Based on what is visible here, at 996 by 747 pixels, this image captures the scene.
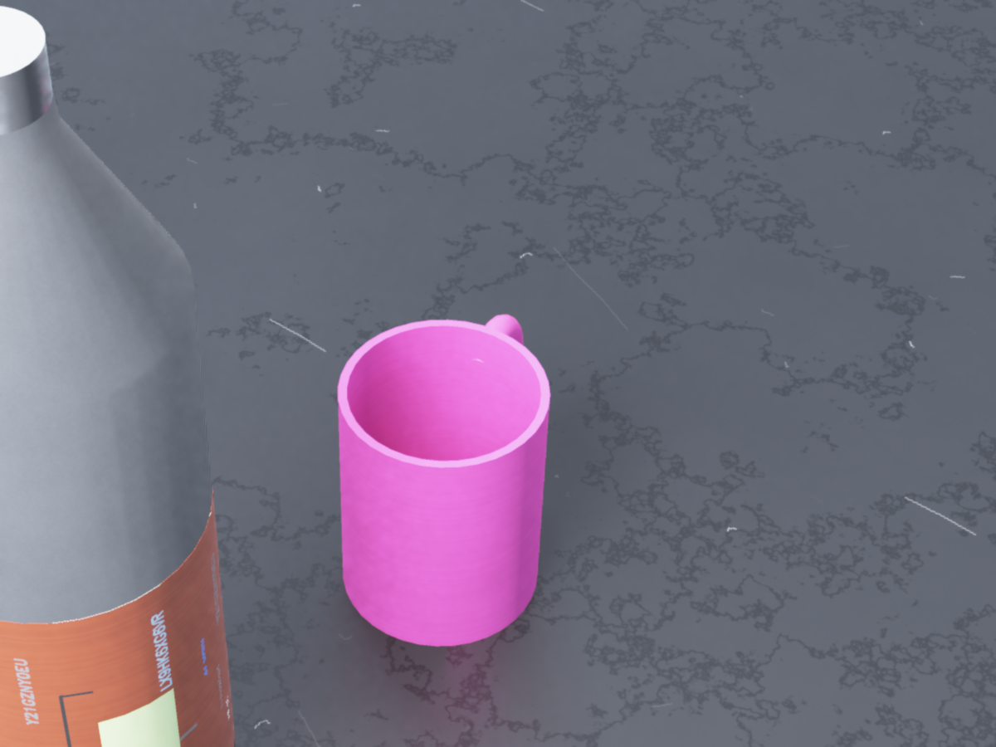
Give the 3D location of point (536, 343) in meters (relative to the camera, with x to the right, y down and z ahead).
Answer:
(0.016, -0.013, 0.871)

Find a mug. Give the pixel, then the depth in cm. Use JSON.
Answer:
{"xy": [442, 516], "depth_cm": 70.5}

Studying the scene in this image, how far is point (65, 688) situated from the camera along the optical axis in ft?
1.888

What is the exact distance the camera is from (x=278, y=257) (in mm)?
905

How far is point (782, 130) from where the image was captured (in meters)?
0.984

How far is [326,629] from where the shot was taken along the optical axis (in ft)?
2.481

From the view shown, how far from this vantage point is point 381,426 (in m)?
0.761

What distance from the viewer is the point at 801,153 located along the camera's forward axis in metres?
0.971

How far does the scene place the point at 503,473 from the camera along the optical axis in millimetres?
700

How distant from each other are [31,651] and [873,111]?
22.35 inches

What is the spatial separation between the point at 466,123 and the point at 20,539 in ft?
1.598

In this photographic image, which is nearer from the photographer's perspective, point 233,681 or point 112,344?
point 112,344

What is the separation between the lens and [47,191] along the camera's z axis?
49.3 centimetres

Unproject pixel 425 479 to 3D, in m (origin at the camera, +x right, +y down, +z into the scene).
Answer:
(-0.024, 0.035, 0.693)

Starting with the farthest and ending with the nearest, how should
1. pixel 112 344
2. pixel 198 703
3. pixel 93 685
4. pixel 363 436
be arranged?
pixel 363 436 → pixel 198 703 → pixel 93 685 → pixel 112 344

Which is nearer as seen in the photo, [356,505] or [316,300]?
[356,505]

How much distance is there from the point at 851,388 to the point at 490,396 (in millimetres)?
180

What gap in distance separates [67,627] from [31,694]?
31 mm
